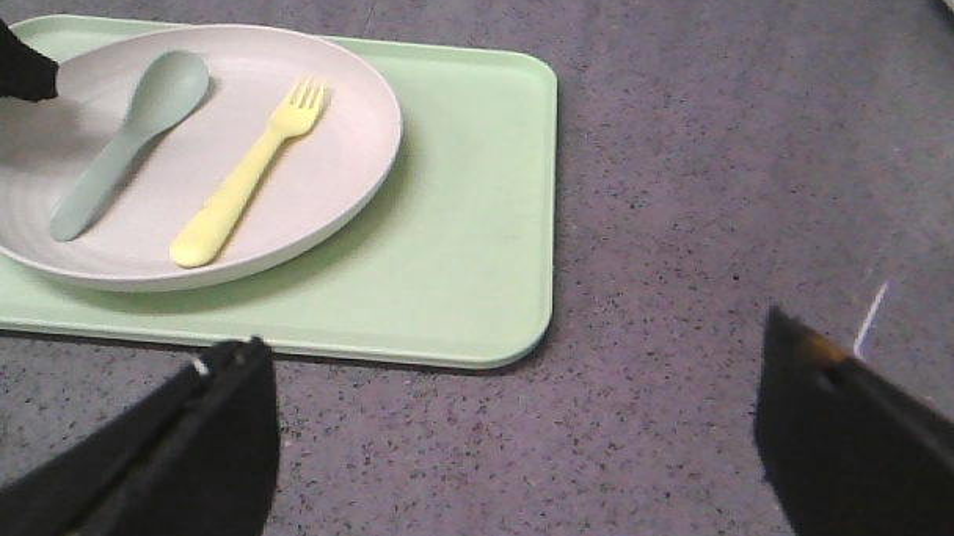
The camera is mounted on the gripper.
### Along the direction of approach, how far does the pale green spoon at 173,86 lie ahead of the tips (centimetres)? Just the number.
37.7

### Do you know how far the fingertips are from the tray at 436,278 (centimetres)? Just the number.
27.0

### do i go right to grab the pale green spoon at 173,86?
No

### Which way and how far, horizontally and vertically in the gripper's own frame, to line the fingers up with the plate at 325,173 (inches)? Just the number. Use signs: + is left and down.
4.1, 3.2

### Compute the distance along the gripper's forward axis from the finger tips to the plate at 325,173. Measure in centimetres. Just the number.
31.7

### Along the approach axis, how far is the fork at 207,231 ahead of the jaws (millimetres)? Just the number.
260

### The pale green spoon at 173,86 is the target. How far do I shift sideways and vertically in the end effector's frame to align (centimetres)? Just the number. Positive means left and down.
20.9, 4.7

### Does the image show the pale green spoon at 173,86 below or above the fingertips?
Above

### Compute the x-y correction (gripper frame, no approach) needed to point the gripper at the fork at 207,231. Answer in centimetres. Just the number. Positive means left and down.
15.1, 9.3

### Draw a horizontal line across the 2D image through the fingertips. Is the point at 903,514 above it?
No

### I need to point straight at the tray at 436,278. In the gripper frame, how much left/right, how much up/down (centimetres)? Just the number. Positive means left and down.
3.5, 11.1

